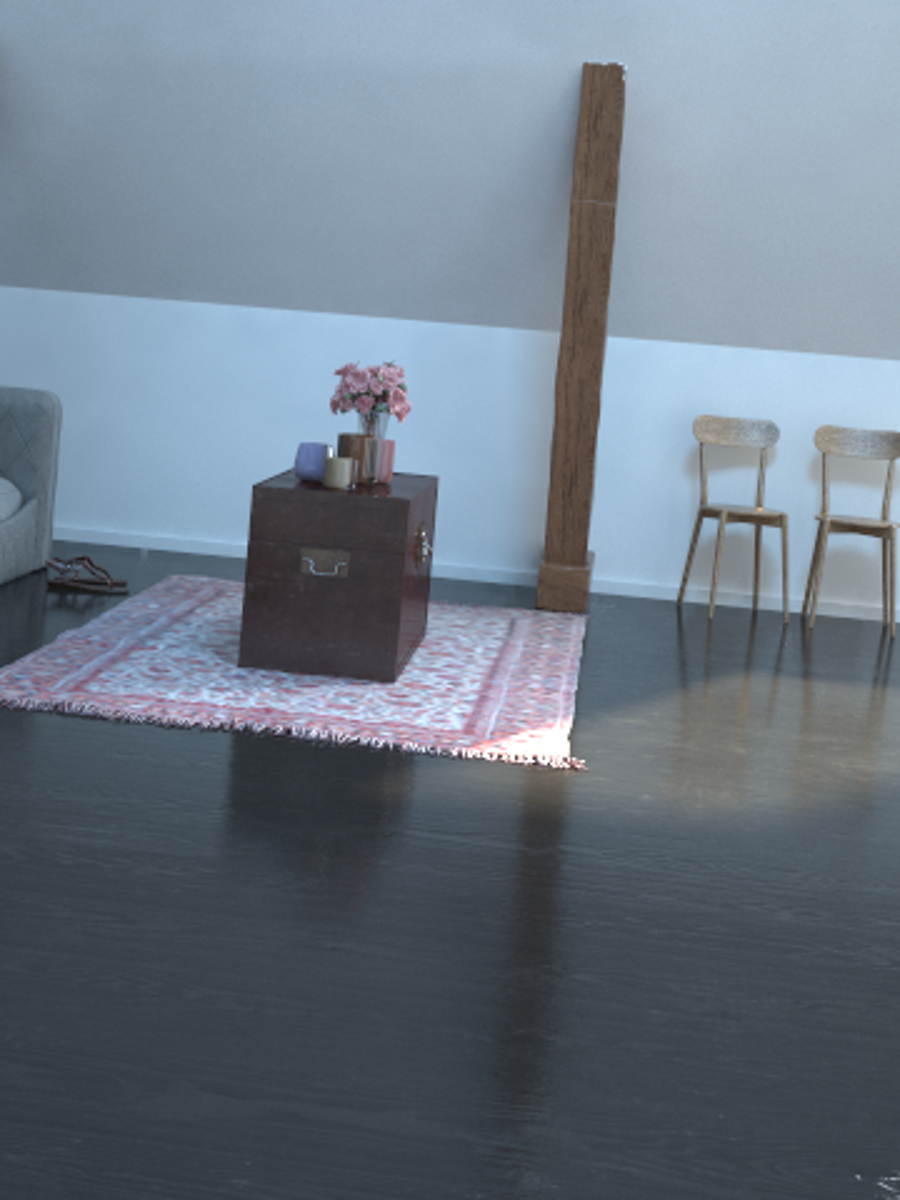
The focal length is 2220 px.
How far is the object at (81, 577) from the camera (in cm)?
717.8
